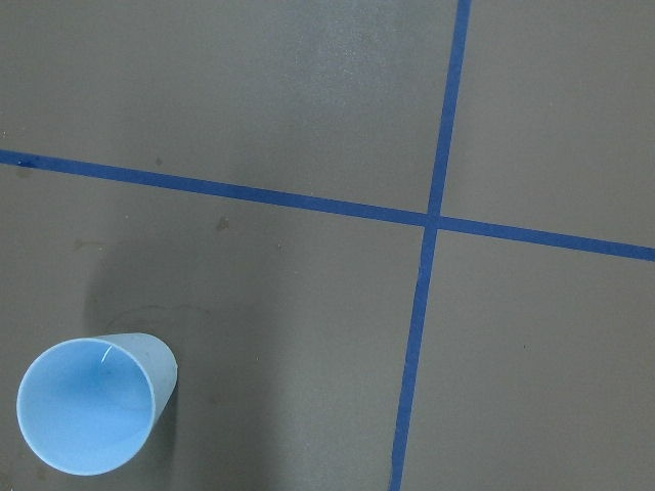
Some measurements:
Could you estimate how far pixel (x=460, y=97) is from the camera? Tell me briefly. Along the camera's viewing axis, pixel (x=460, y=97) is 35.4 cm out.
What's the camera's distance to pixel (x=643, y=437)? Tell me briefly. Pixel (x=643, y=437) is at a depth of 35.4 cm.
Is pixel (x=376, y=316) less than 85 cm away from where the picture was taken? Yes
the depth at pixel (x=522, y=463)? Tell me briefly. From the lens, pixel (x=522, y=463) is about 35.0 cm away.
For the log: distance between pixel (x=618, y=422) and pixel (x=376, y=316)? Tell me briefly. The estimated distance from pixel (x=376, y=316) to pixel (x=618, y=422) is 20.0 cm.
Report the point-to-point distance between pixel (x=28, y=276) and pixel (x=460, y=97). Tell me briefly. From pixel (x=28, y=276) to pixel (x=460, y=97) it is 34.4 cm.
How far back from the lens is pixel (x=544, y=194)? Tell me briefly. The depth of pixel (x=544, y=194) is 35.5 cm.
